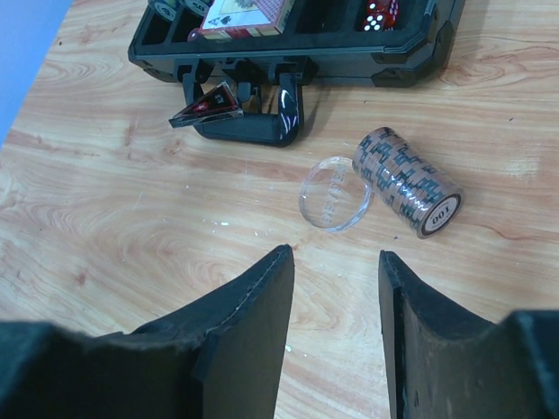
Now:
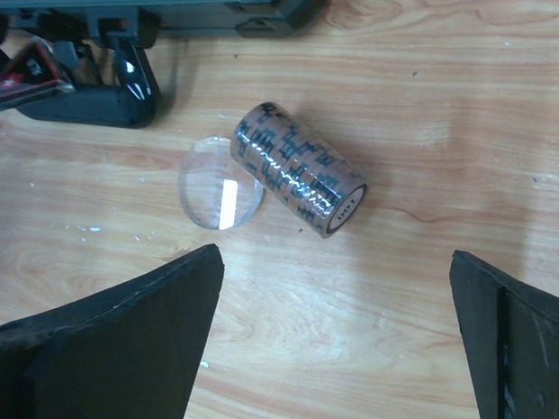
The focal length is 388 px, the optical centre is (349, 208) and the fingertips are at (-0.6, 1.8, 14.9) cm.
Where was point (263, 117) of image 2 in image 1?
[384, 135]
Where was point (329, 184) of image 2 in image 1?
[430, 186]
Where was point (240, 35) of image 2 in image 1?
[373, 84]
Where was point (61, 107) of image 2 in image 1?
[229, 128]
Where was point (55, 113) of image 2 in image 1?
[222, 132]
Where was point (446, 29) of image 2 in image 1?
[541, 87]
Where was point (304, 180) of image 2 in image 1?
[410, 182]
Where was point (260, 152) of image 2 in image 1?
[377, 160]
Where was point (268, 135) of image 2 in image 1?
[386, 147]
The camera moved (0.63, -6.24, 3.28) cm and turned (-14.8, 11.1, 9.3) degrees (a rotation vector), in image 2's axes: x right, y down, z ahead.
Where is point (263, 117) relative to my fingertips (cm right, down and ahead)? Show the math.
In image 1: (384, 135)
Lens distortion: small
Corrected for the turn = (384, 135) rotated by (14.8, -11.1, -9.3) degrees = (286, 24)
Parallax in y = 24 - 117 = -93 px
Pixels from centre = 24 - 208 = -184 px
Depth = (focal length * move down - pixels from centre * move ahead) / parallax = (388 * (-6.24) - (-184) * 3.28) / (-93) = (-2421.12 - (-603.52)) / (-93) = -1817.6 / (-93) = 19.5 cm
Right of the camera = (x - centre x) * depth / focal length = (263 - 349) * 19.5 / 388 = -4.3 cm
Down from the camera = (y - centre y) * depth / focal length = (117 - 208) * 19.5 / 388 = -4.6 cm
Offset = (right, down, depth) - fingertips = (-4.3, -4.6, 19.5) - (-0.6, 1.8, 14.9) = (-3.7, -6.4, 4.6) cm
Would closing now pinch that exact spot? no
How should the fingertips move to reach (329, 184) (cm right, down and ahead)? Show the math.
In image 1: (430, 186)
Lens distortion: small
Corrected for the turn = (430, 186) rotated by (14.8, -11.1, -9.3) degrees = (343, 76)
Parallax in y = 76 - 184 = -108 px
Pixels from centre = 76 - 208 = -132 px
Depth = (focal length * move down - pixels from centre * move ahead) / parallax = (388 * (-6.24) - (-132) * 3.28) / (-108) = (-2421.12 - (-432.96)) / (-108) = -1988.16 / (-108) = 18.4 cm
Right of the camera = (x - centre x) * depth / focal length = (329 - 349) * 18.4 / 388 = -0.9 cm
Down from the camera = (y - centre y) * depth / focal length = (184 - 208) * 18.4 / 388 = -1.1 cm
Offset = (right, down, depth) - fingertips = (-0.9, -1.1, 18.4) - (-0.6, 1.8, 14.9) = (-0.3, -2.9, 3.5) cm
Would closing now pinch that exact spot? no
